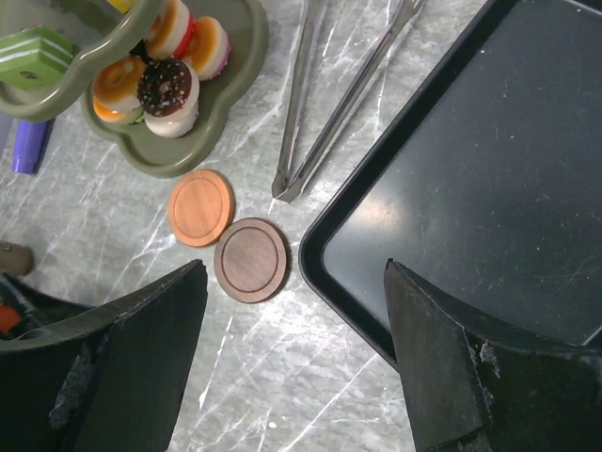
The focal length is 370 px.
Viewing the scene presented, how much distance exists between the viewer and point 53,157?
21.45 inches

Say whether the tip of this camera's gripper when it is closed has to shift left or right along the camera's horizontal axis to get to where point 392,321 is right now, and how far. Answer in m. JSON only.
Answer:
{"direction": "right", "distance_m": 0.036}

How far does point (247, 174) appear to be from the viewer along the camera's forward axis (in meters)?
0.41

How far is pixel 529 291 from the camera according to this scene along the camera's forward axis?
0.29 metres

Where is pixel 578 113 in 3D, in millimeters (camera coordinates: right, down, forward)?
(218, -89, 294)

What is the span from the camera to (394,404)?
0.33 meters

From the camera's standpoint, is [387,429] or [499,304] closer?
[499,304]

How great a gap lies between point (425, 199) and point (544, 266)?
0.354ft

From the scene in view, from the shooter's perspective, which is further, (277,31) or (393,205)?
(277,31)

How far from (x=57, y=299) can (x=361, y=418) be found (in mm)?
341

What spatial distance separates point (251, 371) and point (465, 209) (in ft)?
0.87

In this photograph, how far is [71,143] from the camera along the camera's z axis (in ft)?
1.75

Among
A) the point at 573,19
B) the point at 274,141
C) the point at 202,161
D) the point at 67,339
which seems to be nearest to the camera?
the point at 67,339

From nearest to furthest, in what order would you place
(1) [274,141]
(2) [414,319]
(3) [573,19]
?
(2) [414,319], (3) [573,19], (1) [274,141]

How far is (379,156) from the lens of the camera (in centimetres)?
33.9

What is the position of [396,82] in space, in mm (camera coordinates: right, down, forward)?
(85, -136, 355)

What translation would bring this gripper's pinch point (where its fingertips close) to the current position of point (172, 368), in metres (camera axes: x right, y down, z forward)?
(-0.036, 0.026, -0.036)

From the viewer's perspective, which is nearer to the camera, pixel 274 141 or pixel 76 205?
pixel 274 141

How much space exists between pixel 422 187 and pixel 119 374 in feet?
0.98

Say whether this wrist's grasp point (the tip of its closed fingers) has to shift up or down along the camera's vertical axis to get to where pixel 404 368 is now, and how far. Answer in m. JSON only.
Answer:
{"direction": "down", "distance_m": 0.028}

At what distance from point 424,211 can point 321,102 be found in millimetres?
156

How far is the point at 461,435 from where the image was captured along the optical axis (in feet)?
0.25

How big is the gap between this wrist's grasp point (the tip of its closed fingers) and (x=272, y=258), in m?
0.24

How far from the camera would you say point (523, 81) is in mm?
312

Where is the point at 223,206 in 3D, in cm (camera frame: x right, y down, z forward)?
(-9.3, -1.9, 41.0)

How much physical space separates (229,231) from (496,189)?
0.26m

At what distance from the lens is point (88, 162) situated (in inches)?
20.19
